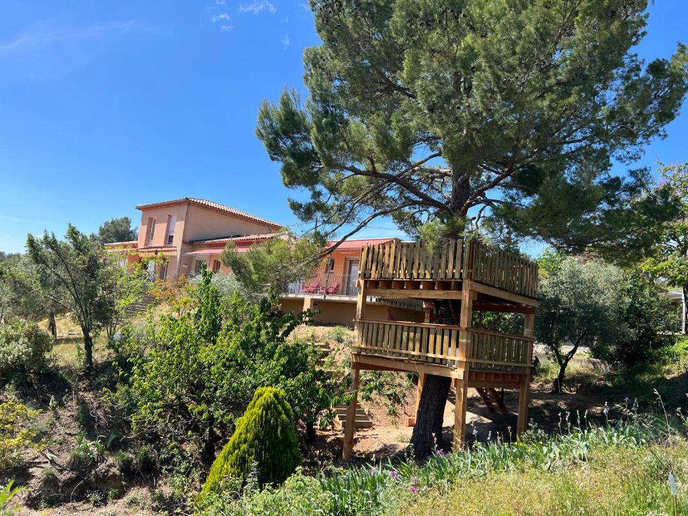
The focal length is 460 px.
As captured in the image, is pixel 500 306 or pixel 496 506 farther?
pixel 500 306

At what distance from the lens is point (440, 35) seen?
30.2 feet

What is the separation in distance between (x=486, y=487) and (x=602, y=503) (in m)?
1.06

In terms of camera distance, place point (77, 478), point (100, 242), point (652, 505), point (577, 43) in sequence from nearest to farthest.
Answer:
1. point (652, 505)
2. point (577, 43)
3. point (77, 478)
4. point (100, 242)

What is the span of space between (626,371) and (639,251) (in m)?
8.57

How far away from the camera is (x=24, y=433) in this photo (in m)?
10.5

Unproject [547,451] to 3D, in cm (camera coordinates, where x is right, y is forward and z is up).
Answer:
(263, 594, -250)

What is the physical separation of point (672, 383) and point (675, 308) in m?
6.54

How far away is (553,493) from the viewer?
4.00m

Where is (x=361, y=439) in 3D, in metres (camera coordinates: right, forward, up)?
(0.45, 12.07, -4.76)

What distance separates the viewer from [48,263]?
13.9m

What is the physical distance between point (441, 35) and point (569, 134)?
3194 millimetres

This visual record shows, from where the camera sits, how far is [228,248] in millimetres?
11094

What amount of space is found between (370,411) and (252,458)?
7.69 meters

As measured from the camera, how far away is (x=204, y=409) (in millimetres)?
9305

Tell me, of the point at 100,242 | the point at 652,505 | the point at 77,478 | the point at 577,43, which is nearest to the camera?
the point at 652,505

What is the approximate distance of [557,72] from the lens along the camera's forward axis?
8.55 metres

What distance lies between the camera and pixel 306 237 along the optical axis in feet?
36.9

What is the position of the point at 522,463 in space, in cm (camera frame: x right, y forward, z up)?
(219, 564, -251)

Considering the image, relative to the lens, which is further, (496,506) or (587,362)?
(587,362)

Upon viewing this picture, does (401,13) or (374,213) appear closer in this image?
(401,13)

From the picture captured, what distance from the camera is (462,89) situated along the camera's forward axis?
947cm

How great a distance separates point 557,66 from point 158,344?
10.5 metres
